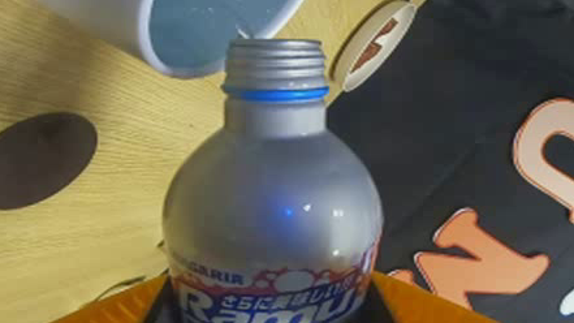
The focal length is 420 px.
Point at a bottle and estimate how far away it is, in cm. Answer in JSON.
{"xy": [272, 198], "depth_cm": 10.1}
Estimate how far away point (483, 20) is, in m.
0.77
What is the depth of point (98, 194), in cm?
30.5
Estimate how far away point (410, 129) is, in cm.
78.0
